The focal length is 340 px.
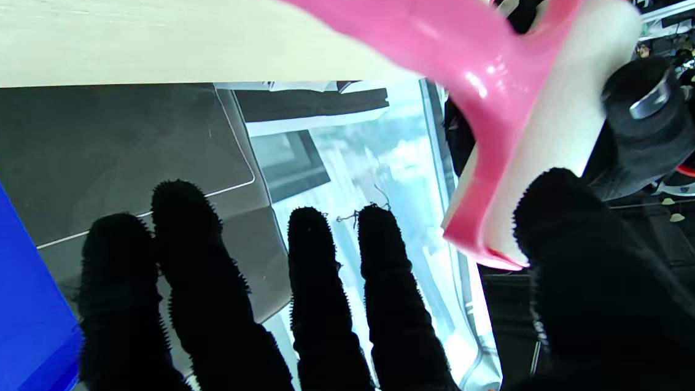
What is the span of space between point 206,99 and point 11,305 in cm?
40.0

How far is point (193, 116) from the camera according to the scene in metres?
0.523

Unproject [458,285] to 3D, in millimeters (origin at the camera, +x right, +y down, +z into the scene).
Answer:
(371, 301, 1101)

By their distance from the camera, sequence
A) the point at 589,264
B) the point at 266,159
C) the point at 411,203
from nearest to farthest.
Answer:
the point at 589,264
the point at 266,159
the point at 411,203

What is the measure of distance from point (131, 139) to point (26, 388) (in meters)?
0.327

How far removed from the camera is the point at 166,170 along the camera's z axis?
18.54 inches

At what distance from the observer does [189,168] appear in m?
0.497

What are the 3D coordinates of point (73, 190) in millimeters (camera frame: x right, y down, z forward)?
(-313, -5, 389)

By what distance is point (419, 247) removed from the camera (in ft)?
3.131

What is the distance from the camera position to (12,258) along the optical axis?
245 millimetres

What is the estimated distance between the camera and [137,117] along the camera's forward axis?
46.1 centimetres

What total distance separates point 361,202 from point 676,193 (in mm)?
608

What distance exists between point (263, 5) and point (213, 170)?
28.8cm

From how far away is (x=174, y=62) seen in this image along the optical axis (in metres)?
0.369

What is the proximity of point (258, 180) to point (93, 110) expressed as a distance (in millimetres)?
241

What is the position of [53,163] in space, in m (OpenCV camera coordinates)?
(-0.329, -0.036, 0.382)

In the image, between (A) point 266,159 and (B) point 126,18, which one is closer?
(B) point 126,18

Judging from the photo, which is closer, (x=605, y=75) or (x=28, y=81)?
(x=605, y=75)

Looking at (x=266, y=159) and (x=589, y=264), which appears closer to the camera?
(x=589, y=264)

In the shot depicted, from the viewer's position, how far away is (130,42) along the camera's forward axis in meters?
0.298

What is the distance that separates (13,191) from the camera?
35.1 cm

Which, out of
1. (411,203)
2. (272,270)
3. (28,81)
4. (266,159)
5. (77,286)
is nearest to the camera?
(28,81)

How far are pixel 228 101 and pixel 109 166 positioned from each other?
0.733ft
